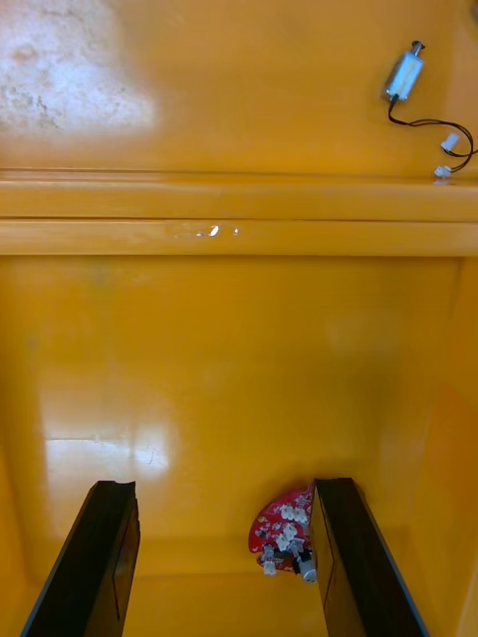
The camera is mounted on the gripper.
1. Give me the range from the camera to the spot at column 220, row 562. Reply in plain English.
As far as I can tell, the spot at column 220, row 562 is 30.9 cm from the camera.
2. How far from the spot at column 220, row 562 is the round red circuit board seen at column 283, row 528? Reply in plain English.
The distance from the round red circuit board seen at column 283, row 528 to the spot at column 220, row 562 is 6.7 cm.
3. Which is nearest the camera out of the round red circuit board seen at column 283, row 528 and the spot at column 425, row 99? Reply in plain English.
Between the round red circuit board seen at column 283, row 528 and the spot at column 425, row 99, the one closer to the camera is the spot at column 425, row 99.
4. Depth to the spot at column 148, row 531, please. Reply in plain English.
The spot at column 148, row 531 sits 29.5 cm from the camera.
